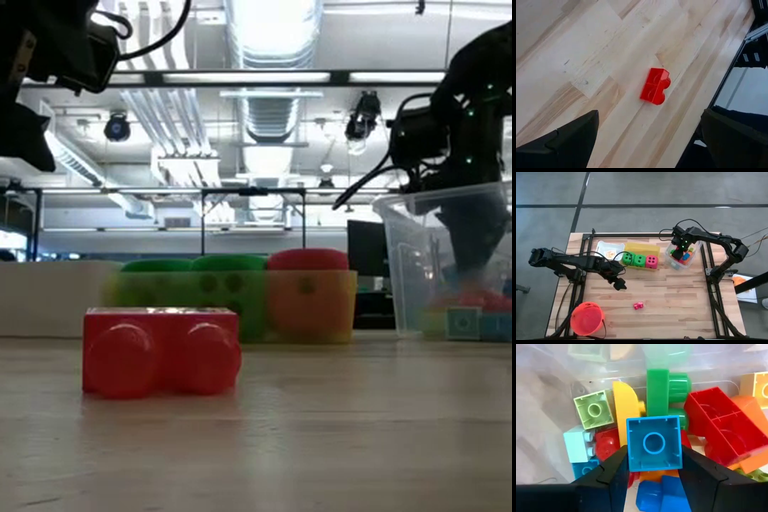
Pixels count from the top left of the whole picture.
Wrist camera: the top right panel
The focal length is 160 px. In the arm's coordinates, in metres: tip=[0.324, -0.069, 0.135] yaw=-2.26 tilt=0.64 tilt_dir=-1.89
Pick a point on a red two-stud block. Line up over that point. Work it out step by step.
Red two-stud block: pixel (655, 86)
Going straight down, the gripper lands at: (584, 90)
Error right in the picture ≈ 0.115 m
Error up in the picture ≈ 0.000 m
Picture right, in the arm's axes = (cos(yaw), sin(yaw)) = (cos(-2.26), sin(-2.26)) = (-0.636, -0.772)
Picture up, in the arm's axes = (-sin(yaw), cos(yaw)) = (0.772, -0.636)
Move = error right × picture right + error up × picture up = 0.115 × (-0.636, -0.772) + 0.000 × (0.772, -0.636) = (-0.073, -0.089) m
Target = tip + move = (0.324, -0.069) + (-0.073, -0.089) = (0.251, -0.158) m
Length of the move = √((-0.073)² + (-0.089)²) = 0.115 m
Lined up before the move (within 0.02 m)? 0.115 ≥ 0.02, so no
